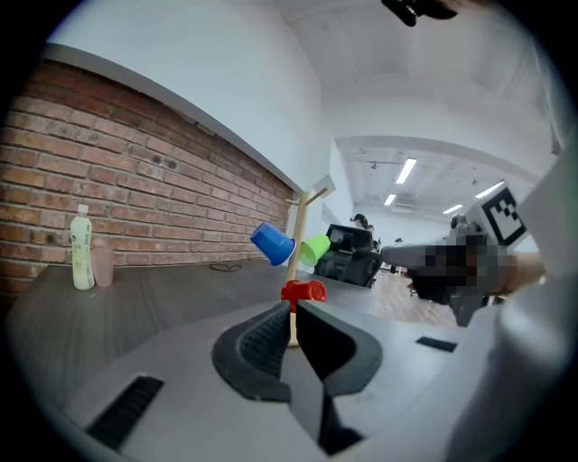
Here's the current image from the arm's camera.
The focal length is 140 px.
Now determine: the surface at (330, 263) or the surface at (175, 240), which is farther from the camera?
The surface at (330, 263).
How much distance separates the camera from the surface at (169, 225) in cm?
48.4 centimeters.
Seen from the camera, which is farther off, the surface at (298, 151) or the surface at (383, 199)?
The surface at (383, 199).
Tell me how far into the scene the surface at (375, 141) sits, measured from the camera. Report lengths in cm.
121.0 centimeters.
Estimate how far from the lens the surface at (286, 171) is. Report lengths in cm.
99.1 centimeters.
